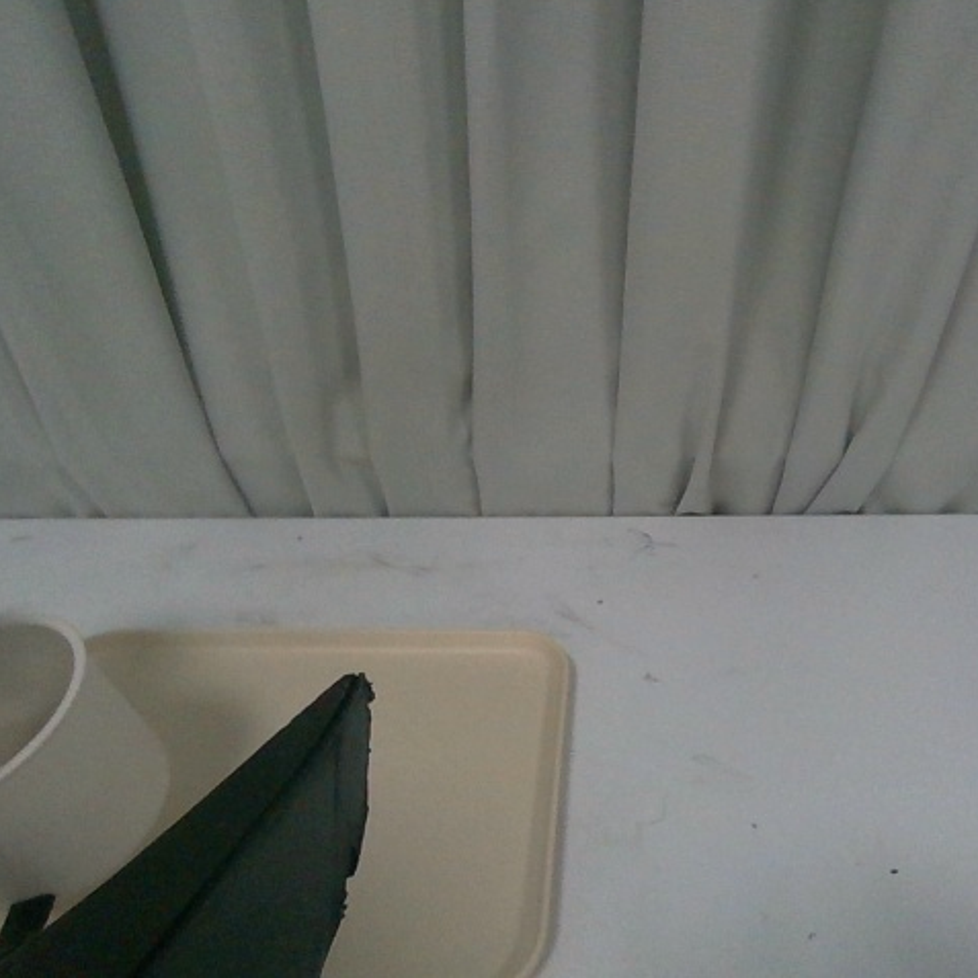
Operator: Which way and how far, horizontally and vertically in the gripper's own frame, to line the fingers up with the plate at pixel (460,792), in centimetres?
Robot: Move the gripper 7.9 cm left and 25.3 cm down.
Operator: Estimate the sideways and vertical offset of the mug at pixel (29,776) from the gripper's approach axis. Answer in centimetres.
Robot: To center the mug at pixel (29,776) on the tool axis, the gripper moves 22.4 cm left and 17.3 cm down.
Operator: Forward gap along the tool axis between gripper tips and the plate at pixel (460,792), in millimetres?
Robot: Looks like 194 mm.
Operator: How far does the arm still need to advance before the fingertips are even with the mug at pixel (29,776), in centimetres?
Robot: Roughly 13.3 cm ahead of the tips.
